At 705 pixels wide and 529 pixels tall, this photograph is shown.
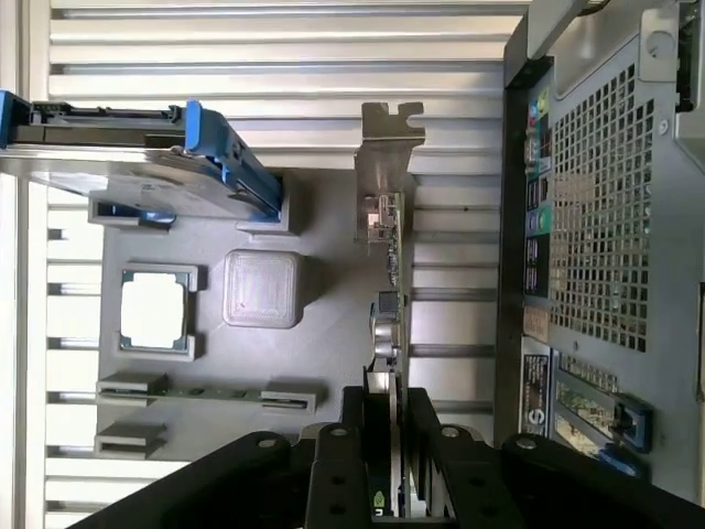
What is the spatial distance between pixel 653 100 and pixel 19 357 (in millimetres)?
403

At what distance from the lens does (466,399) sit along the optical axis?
0.963 feet

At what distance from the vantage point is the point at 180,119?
140 mm

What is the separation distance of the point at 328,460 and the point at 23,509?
0.348m

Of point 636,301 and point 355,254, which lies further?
point 355,254

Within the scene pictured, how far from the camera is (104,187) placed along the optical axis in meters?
0.189

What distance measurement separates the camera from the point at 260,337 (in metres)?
0.293

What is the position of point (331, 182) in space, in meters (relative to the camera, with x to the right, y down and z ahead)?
(-0.014, -0.059, 0.294)

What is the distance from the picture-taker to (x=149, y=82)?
1.010ft

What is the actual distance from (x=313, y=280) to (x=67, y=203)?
7.45 inches

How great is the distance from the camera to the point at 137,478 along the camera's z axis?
0.304 metres

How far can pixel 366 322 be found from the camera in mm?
291

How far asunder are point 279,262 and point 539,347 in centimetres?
19.6

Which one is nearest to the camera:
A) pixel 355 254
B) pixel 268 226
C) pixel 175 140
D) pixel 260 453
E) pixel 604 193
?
pixel 260 453

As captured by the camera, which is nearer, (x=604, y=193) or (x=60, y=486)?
(x=604, y=193)

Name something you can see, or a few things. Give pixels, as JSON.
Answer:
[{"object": "silver bracket", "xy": [388, 142]}]

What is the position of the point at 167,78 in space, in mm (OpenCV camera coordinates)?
(-131, -136, 307)

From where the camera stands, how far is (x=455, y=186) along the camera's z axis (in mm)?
296
